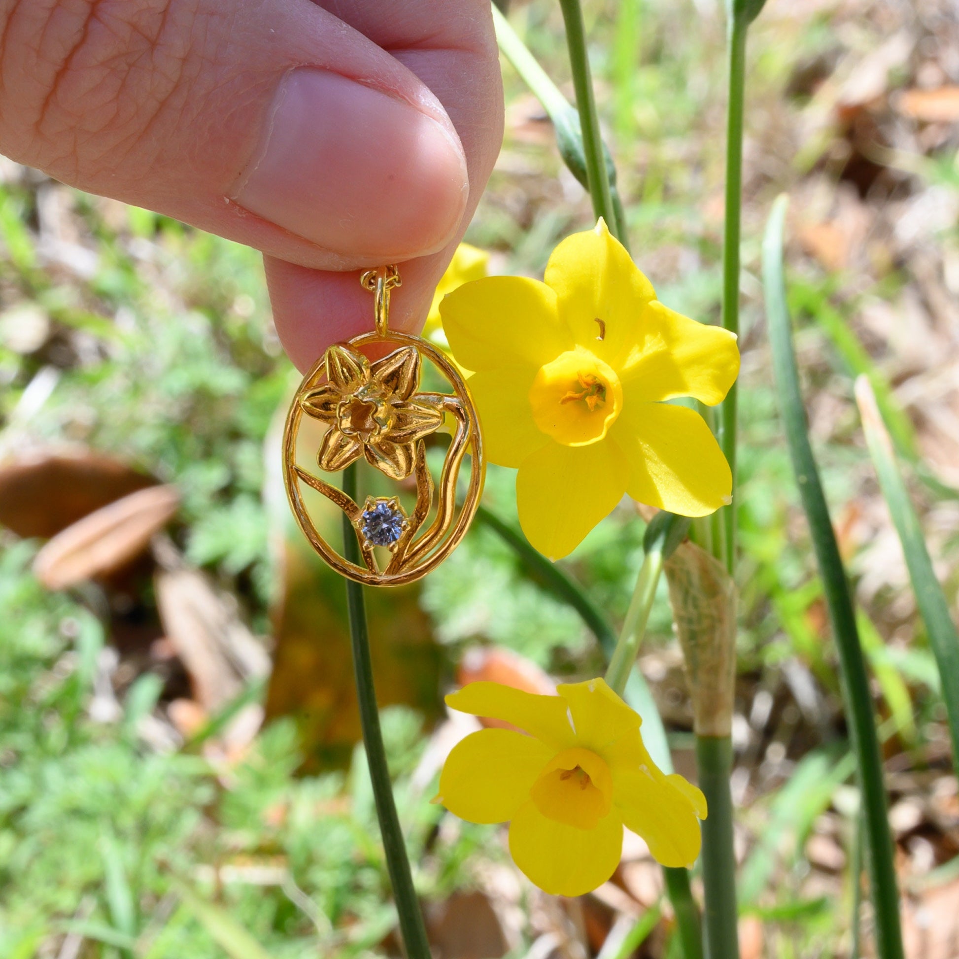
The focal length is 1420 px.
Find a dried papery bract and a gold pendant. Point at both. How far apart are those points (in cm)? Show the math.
Dried papery bract: at (706, 634), depth ≈ 13.0 cm
Gold pendant: at (387, 445), depth ≈ 13.6 cm
Difference in the image plane ≈ 3.4 cm
Depth difference = 13.6 - 13.0 = 0.6 cm
Straight-line distance = √(difference in the image plane² + depth difference²) = √(3.4² + 0.6²) = 3.5 cm
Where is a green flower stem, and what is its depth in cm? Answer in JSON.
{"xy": [733, 255], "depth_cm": 12.8}
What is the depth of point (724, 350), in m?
0.116
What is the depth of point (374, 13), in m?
0.149
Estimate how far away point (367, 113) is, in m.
0.137
